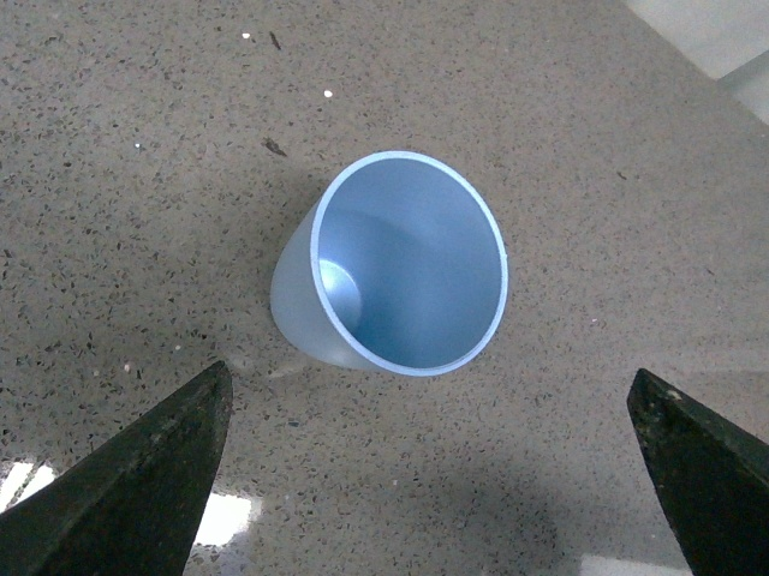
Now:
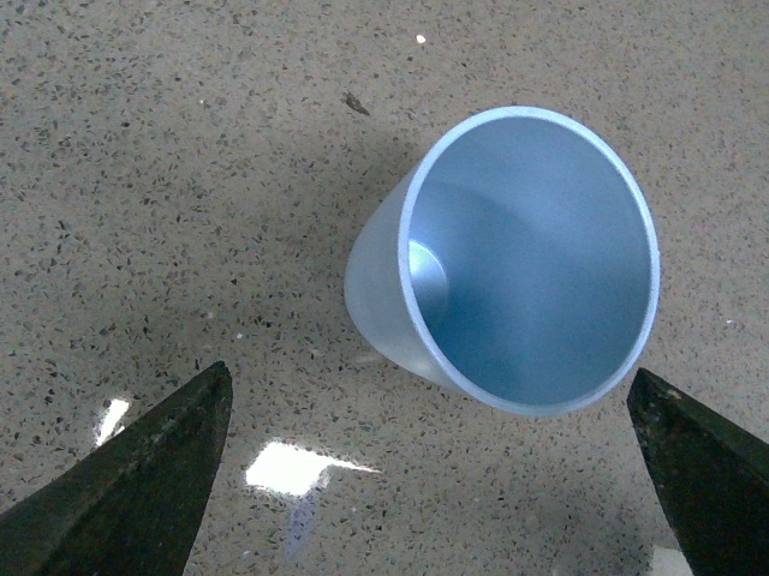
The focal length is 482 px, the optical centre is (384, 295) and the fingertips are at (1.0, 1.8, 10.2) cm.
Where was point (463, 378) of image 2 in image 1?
[374, 355]
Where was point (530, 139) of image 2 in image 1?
[408, 175]
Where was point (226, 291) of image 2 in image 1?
[164, 308]
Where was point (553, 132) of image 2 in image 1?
[424, 170]
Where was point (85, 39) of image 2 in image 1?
[28, 90]
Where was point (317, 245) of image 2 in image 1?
[245, 266]
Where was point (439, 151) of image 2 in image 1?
[336, 186]
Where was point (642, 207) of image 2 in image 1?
[490, 225]
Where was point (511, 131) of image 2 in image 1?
[392, 169]
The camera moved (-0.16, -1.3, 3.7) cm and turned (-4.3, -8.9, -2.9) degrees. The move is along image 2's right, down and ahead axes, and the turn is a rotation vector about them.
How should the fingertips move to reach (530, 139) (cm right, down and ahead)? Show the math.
In image 1: (408, 175)
Lens distortion: small
Corrected for the turn = (408, 175) rotated by (4.3, 8.9, 2.9) degrees = (493, 136)
Disparity in x = 493 − 530 = -37 px
Pixels from centre = 493 − 384 = 109 px
Depth = (focal length × move right − pixels from centre × move ahead) ÷ disparity = (482 × (-0.16) − 109 × 3.7) ÷ (-37) = (-77.12 − 403.3) ÷ (-37) = -480.42 ÷ (-37) = 13.0 cm
Right of the camera = (x − centre x) × depth ÷ focal length = (530 − 384) × 13.0 ÷ 482 = 3.9 cm
Down from the camera = (y − centre y) × depth ÷ focal length = (139 − 295) × 13.0 ÷ 482 = -4.2 cm
From the fingertips = (right, down, depth) − fingertips = (3.9, -4.2, 13.0) − (1.0, 1.8, 10.2) = (2.9, -6.0, 2.8) cm
Between the fingers? no
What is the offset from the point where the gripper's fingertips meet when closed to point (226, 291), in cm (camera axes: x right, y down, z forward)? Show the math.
In image 1: (164, 308)
Lens distortion: small
Corrected for the turn = (164, 308) rotated by (4.3, 8.9, 2.9) degrees = (249, 263)
Disparity in y = 263 − 291 = -28 px
Pixels from centre = 263 − 295 = -32 px
Depth = (focal length × move down − pixels from centre × move ahead) ÷ disparity = (482 × (-1.3) − (-32) × 3.7) ÷ (-28) = (-626.6 − (-118.4)) ÷ (-28) = -508.2 ÷ (-28) = 18.1 cm
Right of the camera = (x − centre x) × depth ÷ focal length = (226 − 384) × 18.1 ÷ 482 = -5.9 cm
Down from the camera = (y − centre y) × depth ÷ focal length = (291 − 295) × 18.1 ÷ 482 = -0.2 cm
From the fingertips = (right, down, depth) − fingertips = (-5.9, -0.2, 18.1) − (1.0, 1.8, 10.2) = (-6.9, -2.0, 7.9) cm
Between the fingers? no
